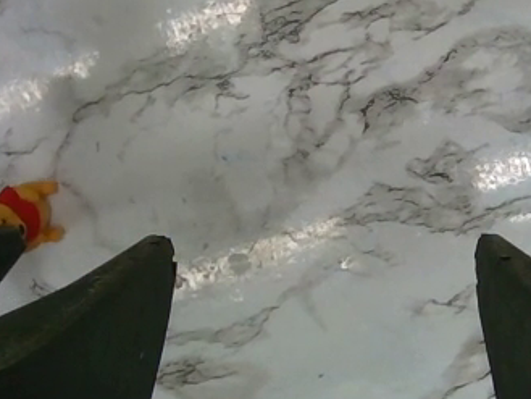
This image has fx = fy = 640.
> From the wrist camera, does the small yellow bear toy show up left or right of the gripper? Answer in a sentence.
In the photo, the small yellow bear toy is found to the left of the gripper.
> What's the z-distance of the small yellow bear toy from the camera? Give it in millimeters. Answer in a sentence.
Looking through the camera, the small yellow bear toy is about 283 mm away.
